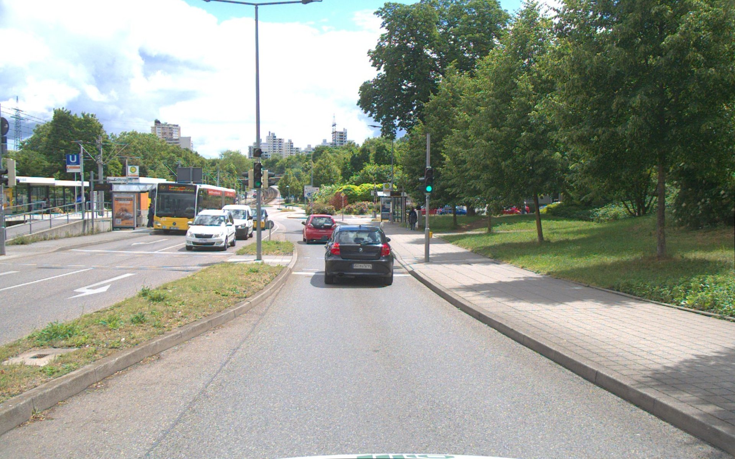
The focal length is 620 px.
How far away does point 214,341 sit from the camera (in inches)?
317

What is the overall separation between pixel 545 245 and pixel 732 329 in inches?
594

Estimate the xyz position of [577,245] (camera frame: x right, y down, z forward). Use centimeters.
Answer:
(695, 64, 2109)

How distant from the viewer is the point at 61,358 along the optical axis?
6455mm

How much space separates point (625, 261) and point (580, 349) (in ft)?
30.9

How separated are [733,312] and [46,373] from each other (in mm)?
8984

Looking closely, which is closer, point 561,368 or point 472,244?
point 561,368

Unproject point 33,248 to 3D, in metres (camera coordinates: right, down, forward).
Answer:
(-13.14, 0.84, 23.86)

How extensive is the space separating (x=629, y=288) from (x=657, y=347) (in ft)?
17.3

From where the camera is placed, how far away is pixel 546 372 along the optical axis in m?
6.67

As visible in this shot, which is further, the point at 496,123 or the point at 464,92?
the point at 464,92

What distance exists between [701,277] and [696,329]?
3.53m

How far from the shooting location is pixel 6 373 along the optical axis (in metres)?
5.69

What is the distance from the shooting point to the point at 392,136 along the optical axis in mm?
51468

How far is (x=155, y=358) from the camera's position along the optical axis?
23.1 ft

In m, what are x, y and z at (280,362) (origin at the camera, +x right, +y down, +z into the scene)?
(-1.06, 1.49, 7.06)

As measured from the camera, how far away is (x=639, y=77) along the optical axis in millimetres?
14128

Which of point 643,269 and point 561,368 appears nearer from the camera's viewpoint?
point 561,368

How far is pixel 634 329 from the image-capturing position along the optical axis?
8.40 metres

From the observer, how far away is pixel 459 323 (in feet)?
32.7

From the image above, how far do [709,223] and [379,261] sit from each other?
41.8 feet

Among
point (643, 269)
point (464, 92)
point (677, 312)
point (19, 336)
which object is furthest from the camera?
point (464, 92)

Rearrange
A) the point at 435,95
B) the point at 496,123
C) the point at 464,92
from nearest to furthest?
1. the point at 496,123
2. the point at 464,92
3. the point at 435,95
